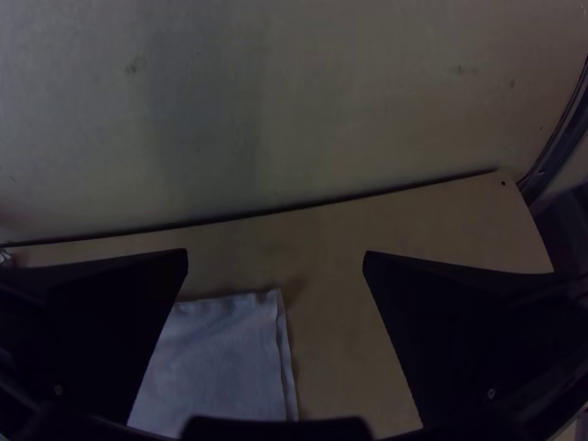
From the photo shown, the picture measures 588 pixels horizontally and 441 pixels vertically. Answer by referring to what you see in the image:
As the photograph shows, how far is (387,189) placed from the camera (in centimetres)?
31.2

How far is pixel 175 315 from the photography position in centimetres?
25.3

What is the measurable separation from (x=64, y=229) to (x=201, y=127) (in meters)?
0.291

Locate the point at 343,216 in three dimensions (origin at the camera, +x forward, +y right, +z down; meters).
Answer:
(0.292, 0.052, -0.003)

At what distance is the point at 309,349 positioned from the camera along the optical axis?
0.231 m

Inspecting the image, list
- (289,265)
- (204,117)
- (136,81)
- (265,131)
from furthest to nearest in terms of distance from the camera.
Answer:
(289,265), (265,131), (204,117), (136,81)

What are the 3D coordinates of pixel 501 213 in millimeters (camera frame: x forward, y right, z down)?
(266, 246, 1)

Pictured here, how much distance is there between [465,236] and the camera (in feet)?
0.861

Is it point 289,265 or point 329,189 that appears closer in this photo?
point 289,265

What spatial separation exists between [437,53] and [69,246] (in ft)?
1.591

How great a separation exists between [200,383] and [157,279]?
0.640 ft

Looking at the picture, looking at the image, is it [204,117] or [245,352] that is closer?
[204,117]

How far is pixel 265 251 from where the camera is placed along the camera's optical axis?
282 millimetres

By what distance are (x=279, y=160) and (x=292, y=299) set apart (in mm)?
130

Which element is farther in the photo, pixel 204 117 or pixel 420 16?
pixel 204 117

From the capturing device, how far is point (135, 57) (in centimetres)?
14.7

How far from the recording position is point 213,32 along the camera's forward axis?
14.5 cm

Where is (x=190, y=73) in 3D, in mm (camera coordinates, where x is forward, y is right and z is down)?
(168, -72, -102)

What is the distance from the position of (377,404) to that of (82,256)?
0.382m

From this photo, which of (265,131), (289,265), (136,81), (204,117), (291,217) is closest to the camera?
(136,81)

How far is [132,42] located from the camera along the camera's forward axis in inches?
5.37

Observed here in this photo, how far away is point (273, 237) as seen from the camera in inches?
11.36

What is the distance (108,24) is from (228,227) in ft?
0.753
